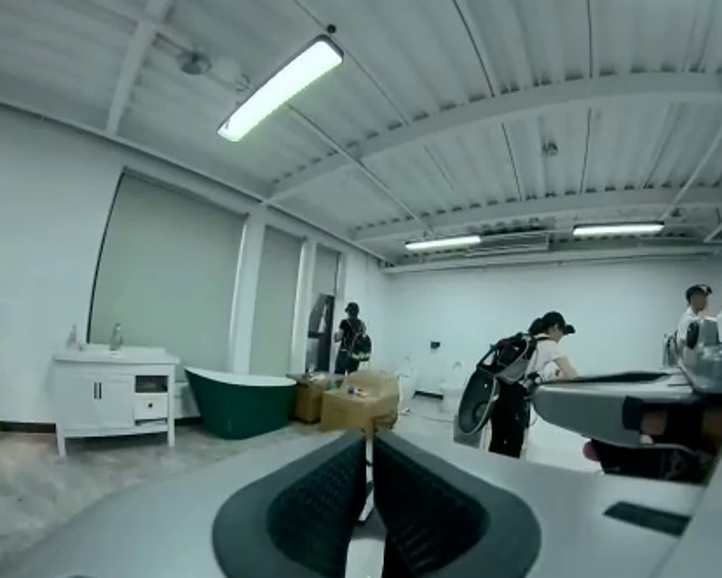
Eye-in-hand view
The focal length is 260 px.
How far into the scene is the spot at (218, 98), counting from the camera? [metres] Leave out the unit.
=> 1.78
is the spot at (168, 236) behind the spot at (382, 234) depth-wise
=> nope
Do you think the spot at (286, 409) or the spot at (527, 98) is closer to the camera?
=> spot at (527, 98)
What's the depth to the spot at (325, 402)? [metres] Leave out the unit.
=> 2.82
